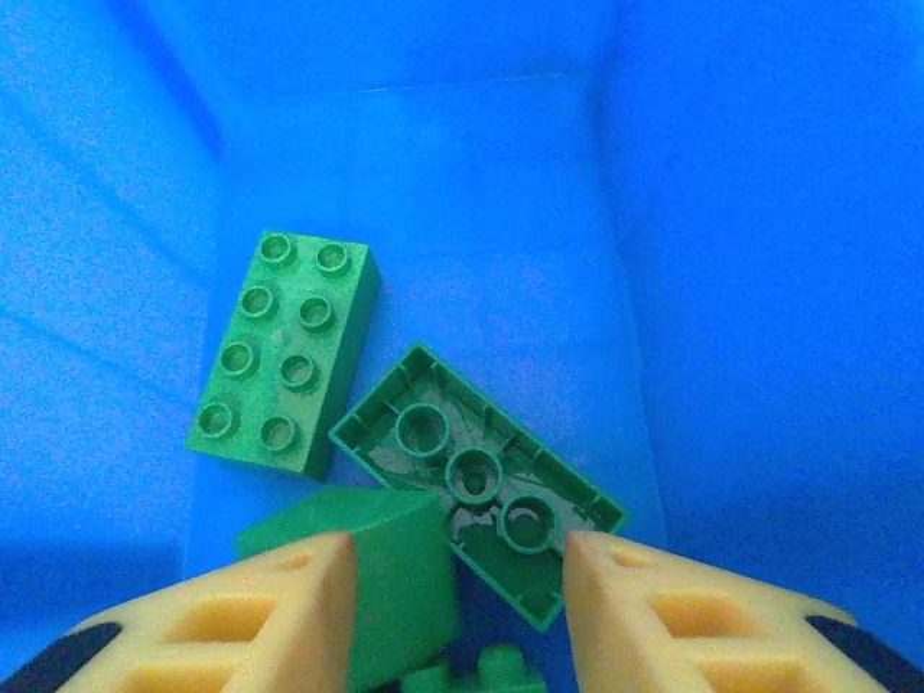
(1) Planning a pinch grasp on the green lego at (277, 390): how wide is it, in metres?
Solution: about 0.03 metres
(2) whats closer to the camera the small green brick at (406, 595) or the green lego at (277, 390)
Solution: the small green brick
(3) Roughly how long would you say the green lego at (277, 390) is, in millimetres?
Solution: about 62 millimetres
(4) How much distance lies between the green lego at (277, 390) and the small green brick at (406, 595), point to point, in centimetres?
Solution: about 6 centimetres
